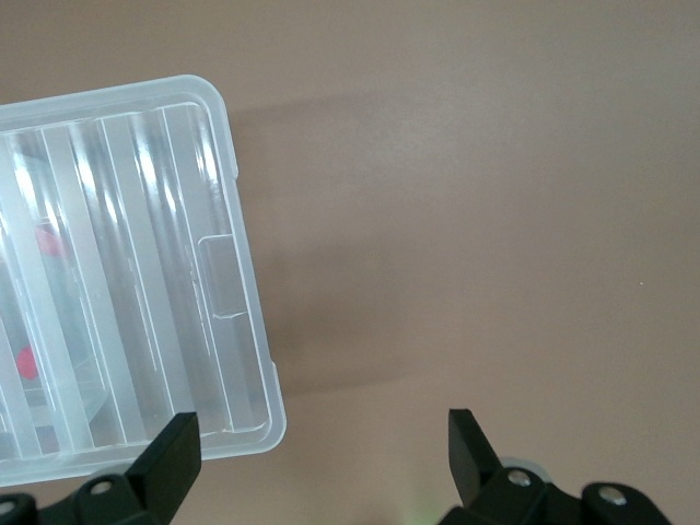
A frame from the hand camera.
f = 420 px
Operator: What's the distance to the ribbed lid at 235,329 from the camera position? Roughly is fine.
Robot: approximately 435 millimetres
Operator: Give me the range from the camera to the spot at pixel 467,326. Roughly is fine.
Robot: approximately 630 millimetres
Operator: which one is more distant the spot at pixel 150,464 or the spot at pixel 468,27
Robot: the spot at pixel 468,27
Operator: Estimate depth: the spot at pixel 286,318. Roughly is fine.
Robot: approximately 626 millimetres
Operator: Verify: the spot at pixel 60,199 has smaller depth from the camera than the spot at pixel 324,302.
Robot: yes
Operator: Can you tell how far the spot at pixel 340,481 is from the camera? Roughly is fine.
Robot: approximately 674 millimetres
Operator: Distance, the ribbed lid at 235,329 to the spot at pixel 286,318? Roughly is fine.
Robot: approximately 193 millimetres
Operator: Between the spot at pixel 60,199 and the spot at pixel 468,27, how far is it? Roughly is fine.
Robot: approximately 529 millimetres
